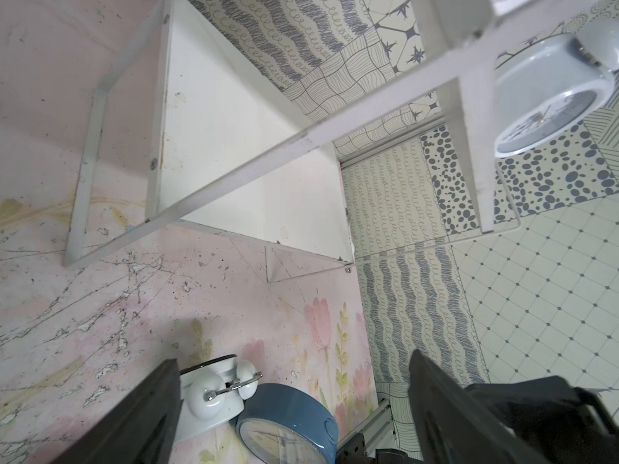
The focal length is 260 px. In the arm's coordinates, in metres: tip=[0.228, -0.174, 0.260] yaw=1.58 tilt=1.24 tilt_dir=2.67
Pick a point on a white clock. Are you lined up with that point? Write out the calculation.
White clock: pixel (555, 82)
Going straight down, the gripper lands at: (65, 382)
Gap right in the picture ≈ 0.116 m
Gap up in the picture ≈ 0.171 m
Picture right, in the arm's axes = (cos(yaw), sin(yaw)) = (cos(1.58), sin(1.58)) = (-0.009, 1.000)
Picture up, in the arm's axes = (-sin(yaw), cos(yaw)) = (-1.000, -0.009)
Move = gap right × picture right + gap up × picture up = 0.116 × (-0.009, 1.000) + 0.171 × (-1.000, -0.009) = (-0.172, 0.114) m
Goal = tip + move = (0.228, -0.174) + (-0.172, 0.114) = (0.056, -0.060) m
Length of the move = √((-0.172)² + 0.114²) = 0.206 m
Lined up (within 0.02 m)? 0.206 ≥ 0.02, so no
